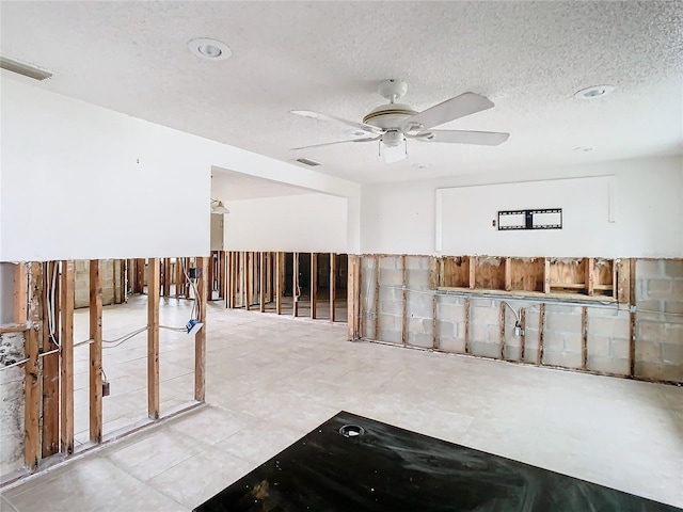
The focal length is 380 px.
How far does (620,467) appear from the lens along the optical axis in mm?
2668

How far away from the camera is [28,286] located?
8.43 ft

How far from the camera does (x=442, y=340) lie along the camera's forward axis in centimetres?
566

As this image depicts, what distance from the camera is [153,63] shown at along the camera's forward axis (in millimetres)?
2156

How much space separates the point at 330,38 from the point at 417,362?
4255mm

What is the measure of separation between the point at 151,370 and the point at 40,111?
2.15 meters

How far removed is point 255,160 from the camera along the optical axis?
13.9 ft

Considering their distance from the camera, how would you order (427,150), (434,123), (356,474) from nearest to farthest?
(356,474) → (434,123) → (427,150)

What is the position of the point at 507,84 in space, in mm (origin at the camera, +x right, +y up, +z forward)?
(1050, 1083, 2408)

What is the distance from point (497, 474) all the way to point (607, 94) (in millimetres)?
2514

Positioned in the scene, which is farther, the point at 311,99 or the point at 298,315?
the point at 298,315

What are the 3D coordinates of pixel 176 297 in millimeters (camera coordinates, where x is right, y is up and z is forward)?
(-4737, -1180, 10938)

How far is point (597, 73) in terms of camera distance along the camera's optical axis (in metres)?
2.23

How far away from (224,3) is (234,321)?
6.90 m

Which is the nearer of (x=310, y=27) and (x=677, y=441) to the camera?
(x=310, y=27)

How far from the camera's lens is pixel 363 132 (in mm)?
3246

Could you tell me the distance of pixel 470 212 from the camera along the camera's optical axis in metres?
5.39

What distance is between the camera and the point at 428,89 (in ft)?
8.01

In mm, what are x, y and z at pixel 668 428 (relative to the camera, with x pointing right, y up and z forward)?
(2799, -1475, 3258)

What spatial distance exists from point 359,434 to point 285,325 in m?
5.95

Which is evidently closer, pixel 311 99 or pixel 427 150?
pixel 311 99

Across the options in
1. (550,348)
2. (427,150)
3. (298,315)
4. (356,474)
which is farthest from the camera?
(298,315)

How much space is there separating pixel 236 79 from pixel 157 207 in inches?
57.3
